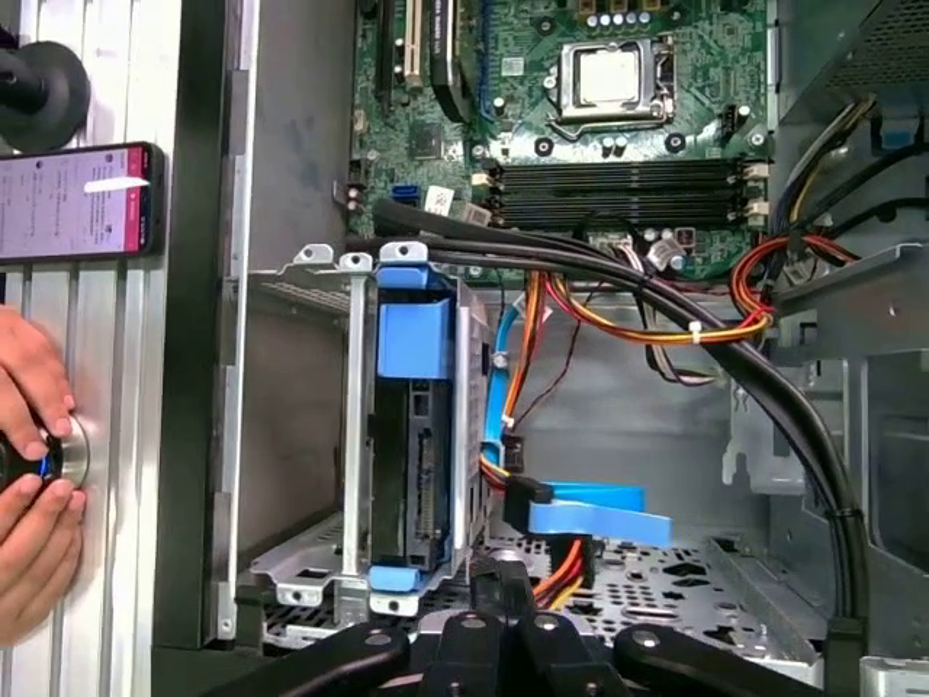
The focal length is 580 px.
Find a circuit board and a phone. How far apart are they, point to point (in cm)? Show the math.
Circuit board: pixel (404, 144), depth ≈ 35.5 cm
Phone: pixel (82, 202), depth ≈ 40.0 cm
Gap across the image ≈ 23.3 cm
Depth gap = 40.0 - 35.5 = 4.5 cm
Total distance = √(gap across the image² + depth gap²) = √(23.3² + 4.5²) = 23.7 cm
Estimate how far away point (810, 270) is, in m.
0.313
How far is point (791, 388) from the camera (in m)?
0.219
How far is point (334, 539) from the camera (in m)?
0.259
